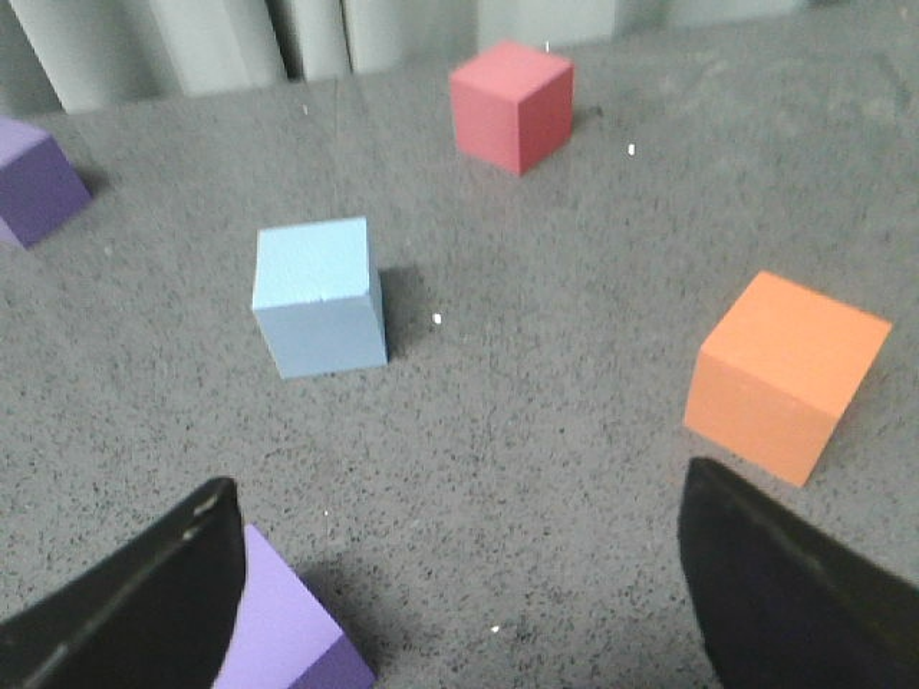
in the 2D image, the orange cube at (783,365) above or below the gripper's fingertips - above
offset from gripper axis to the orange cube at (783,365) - right: 133 mm, down: 49 mm
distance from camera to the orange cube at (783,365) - 298 mm
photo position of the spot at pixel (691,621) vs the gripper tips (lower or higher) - lower
